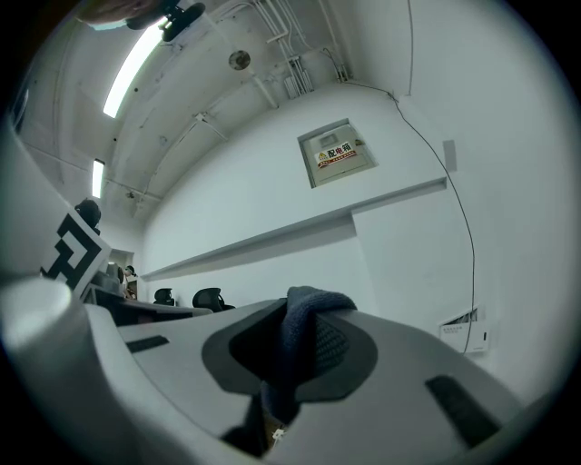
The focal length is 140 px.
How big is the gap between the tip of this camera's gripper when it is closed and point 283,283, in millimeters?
925

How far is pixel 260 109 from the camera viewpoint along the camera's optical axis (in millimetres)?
1314

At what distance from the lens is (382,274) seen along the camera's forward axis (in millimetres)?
637

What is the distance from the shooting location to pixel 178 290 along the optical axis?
1.578 metres

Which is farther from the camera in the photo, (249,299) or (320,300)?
(249,299)

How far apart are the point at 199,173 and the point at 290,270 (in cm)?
184.1

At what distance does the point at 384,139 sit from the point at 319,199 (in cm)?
61.8

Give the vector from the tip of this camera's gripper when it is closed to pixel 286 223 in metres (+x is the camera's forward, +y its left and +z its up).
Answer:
(0.758, 0.033, 0.112)

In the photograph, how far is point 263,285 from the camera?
3.400ft

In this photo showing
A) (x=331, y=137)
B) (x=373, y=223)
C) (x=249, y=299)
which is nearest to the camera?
(x=373, y=223)

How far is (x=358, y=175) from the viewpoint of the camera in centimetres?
73.2

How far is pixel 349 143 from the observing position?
2.745 ft

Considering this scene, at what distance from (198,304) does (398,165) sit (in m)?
1.640

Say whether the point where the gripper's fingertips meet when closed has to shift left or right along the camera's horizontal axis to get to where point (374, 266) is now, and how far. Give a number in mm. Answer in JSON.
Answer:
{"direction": "right", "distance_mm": 447}

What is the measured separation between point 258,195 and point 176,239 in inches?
57.37

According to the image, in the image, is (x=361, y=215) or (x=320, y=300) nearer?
(x=320, y=300)

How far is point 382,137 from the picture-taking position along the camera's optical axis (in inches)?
27.76

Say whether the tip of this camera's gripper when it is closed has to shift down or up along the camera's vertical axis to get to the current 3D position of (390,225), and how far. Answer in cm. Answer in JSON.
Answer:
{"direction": "up", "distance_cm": 9.4}

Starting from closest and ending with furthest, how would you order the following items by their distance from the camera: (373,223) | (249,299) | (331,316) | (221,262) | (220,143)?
(331,316)
(373,223)
(249,299)
(221,262)
(220,143)

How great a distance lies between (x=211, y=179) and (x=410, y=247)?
1.908 metres

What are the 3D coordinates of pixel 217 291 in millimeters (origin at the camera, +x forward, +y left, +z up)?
(832, 518, -399)

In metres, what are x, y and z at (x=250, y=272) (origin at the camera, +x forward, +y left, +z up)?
(1.111, 0.362, -0.331)

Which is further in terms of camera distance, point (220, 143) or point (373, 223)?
point (220, 143)

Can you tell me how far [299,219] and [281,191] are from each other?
0.263 meters

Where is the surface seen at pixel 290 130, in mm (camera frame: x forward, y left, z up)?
(1056, 24, 920)

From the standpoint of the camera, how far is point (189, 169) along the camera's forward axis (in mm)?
1867

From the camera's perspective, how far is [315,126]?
3.111 ft
